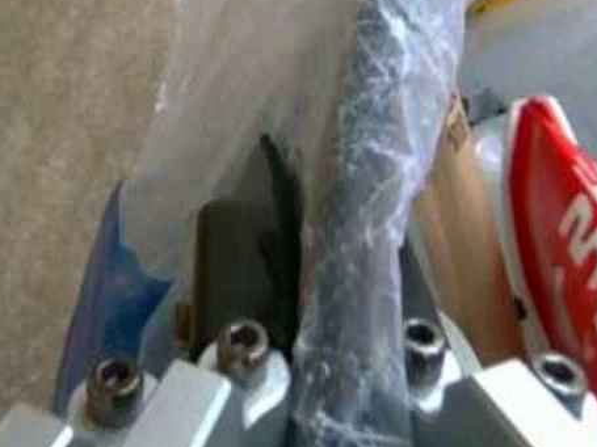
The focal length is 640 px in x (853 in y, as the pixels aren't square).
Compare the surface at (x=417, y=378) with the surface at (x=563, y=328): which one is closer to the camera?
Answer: surface at (x=417, y=378)
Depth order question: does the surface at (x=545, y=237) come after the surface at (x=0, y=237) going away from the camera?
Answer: No.
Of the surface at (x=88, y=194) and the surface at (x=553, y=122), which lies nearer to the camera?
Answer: surface at (x=553, y=122)
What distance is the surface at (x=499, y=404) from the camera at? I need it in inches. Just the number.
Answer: 3.3
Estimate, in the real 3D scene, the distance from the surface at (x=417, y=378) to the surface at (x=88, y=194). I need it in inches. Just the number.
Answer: 15.5
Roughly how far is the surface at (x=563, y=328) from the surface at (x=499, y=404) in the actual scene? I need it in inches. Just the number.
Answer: 1.7
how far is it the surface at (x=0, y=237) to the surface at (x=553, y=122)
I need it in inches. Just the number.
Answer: 14.9
